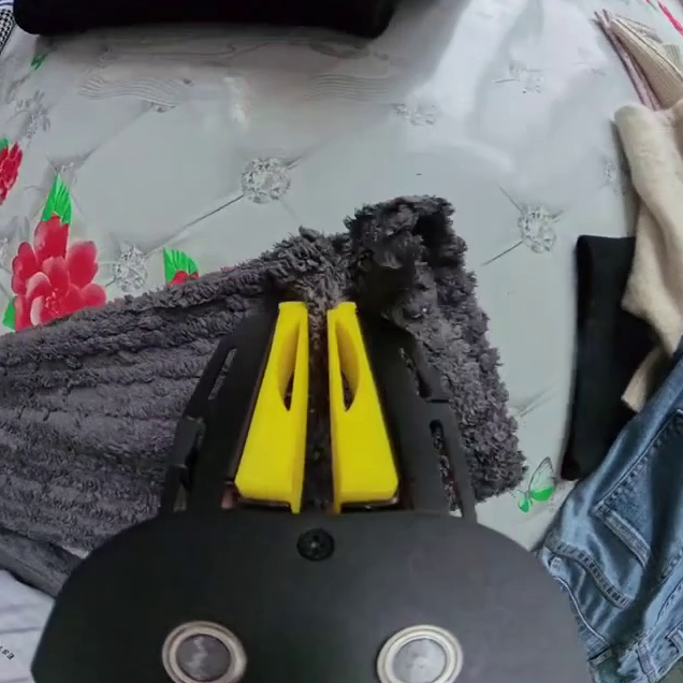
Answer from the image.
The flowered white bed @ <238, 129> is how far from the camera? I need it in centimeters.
16.6 centimeters.
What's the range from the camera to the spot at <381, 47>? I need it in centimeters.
15.7 centimeters.
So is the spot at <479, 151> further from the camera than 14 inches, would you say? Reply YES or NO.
NO.
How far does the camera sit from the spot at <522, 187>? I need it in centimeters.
17.5 centimeters.
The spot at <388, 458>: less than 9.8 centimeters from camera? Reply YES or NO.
YES.
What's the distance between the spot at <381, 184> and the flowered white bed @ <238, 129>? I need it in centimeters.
10.6 centimeters.
